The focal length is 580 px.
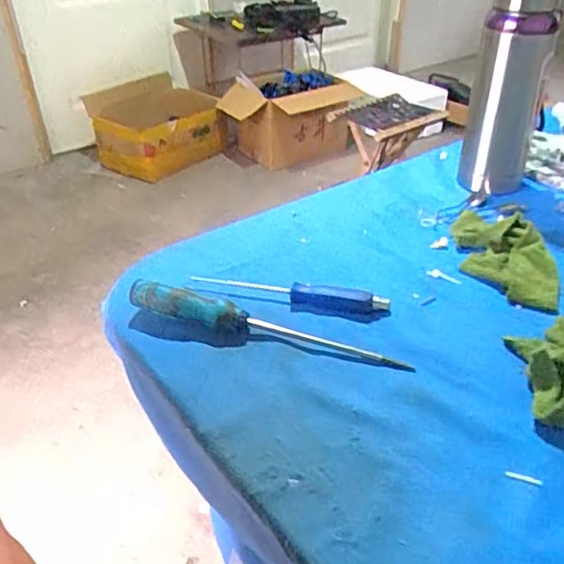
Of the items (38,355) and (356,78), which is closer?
(38,355)

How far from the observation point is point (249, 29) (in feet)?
8.454

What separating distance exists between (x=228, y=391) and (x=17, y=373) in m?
1.083

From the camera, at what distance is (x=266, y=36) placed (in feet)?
8.457

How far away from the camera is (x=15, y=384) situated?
4.367 ft

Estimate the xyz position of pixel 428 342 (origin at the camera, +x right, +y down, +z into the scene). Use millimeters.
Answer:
(124, 51, 488)

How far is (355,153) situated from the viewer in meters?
2.021

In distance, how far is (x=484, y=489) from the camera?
373 millimetres

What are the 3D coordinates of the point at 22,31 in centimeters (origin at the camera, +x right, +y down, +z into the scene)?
(-90.2, -87.1, 206.1)

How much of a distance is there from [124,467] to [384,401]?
33.88 inches

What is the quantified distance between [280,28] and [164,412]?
245.1 centimetres

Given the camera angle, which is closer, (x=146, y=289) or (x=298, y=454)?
(x=298, y=454)

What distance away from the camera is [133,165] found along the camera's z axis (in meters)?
2.133

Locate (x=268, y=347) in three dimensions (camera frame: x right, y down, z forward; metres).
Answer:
(-0.012, 0.056, 0.492)

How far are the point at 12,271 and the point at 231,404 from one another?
4.778 feet

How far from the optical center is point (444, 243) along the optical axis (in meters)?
0.610

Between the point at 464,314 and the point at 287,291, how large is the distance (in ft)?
0.528

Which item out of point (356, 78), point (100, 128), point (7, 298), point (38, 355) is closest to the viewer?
point (38, 355)

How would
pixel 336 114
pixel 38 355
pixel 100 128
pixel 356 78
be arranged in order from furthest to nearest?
pixel 356 78 > pixel 100 128 > pixel 336 114 > pixel 38 355

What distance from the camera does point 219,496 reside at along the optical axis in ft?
1.596

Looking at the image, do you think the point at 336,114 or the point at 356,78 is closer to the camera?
the point at 336,114

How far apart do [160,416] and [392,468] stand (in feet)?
0.685

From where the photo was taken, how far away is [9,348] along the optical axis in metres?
1.430
